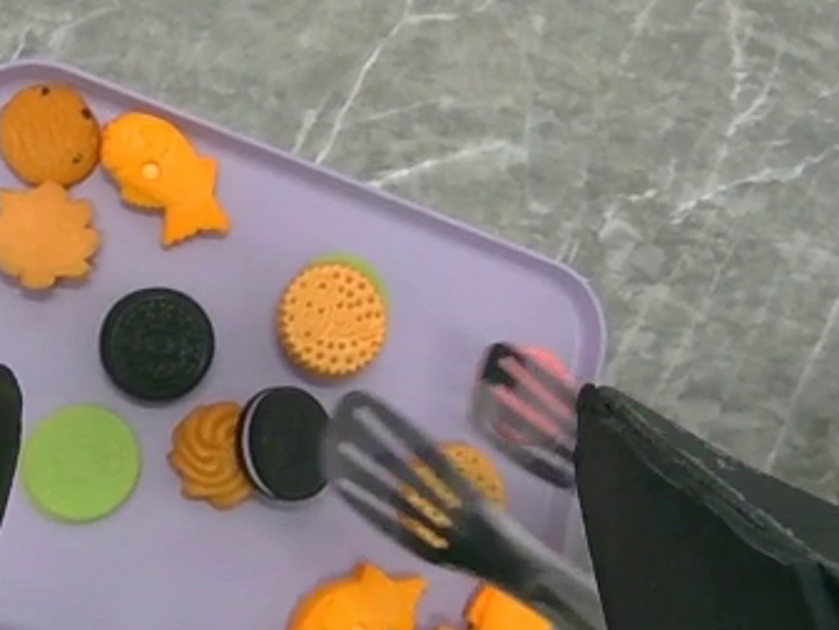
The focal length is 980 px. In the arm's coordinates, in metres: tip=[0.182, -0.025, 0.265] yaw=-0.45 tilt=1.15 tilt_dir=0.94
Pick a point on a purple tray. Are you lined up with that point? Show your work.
Purple tray: at (105, 596)
Where the gripper would land, going straight down: (79, 465)
Gap right in the image ≈ 0.015 m
Gap up in the image ≈ -0.049 m
Image right, in the arm's axes = (cos(yaw), sin(yaw)) = (cos(-0.45), sin(-0.45)) = (0.900, -0.435)
Image up, in the arm's axes = (-sin(yaw), cos(yaw)) = (0.435, 0.900)
Move = gap right · image right + gap up · image up = 0.015 · (0.900, -0.435) + (-0.049) · (0.435, 0.900) = (-0.008, -0.051) m
New position = tip + move = (0.182, -0.025) + (-0.008, -0.051) = (0.174, -0.076) m
Distance to move = √((-0.008)² + (-0.051)²) = 0.052 m
Lined up (within 0.02 m)? 0.052 ≥ 0.02, so no
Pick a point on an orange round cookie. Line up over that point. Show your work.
Orange round cookie: at (332, 305)
Where the gripper would land, going straight down: (79, 465)
Gap right in the image ≈ 0.098 m
Gap up in the image ≈ 0.070 m
Image right, in the arm's axes = (cos(yaw), sin(yaw)) = (cos(-0.45), sin(-0.45)) = (0.900, -0.435)
Image up, in the arm's axes = (-sin(yaw), cos(yaw)) = (0.435, 0.900)
Move = gap right · image right + gap up · image up = 0.098 · (0.900, -0.435) + 0.070 · (0.435, 0.900) = (0.119, 0.020) m
New position = tip + move = (0.182, -0.025) + (0.119, 0.020) = (0.301, -0.005) m
Distance to move = √(0.119² + 0.020²) = 0.121 m
Already lined up (within 0.02 m)? 0.121 ≥ 0.02, so no
